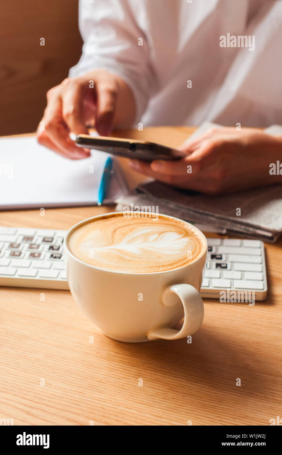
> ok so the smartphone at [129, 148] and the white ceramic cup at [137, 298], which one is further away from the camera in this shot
the smartphone
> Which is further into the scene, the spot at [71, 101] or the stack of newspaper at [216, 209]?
the spot at [71, 101]
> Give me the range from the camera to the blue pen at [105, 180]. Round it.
~78 cm
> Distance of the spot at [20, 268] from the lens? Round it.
~60 cm
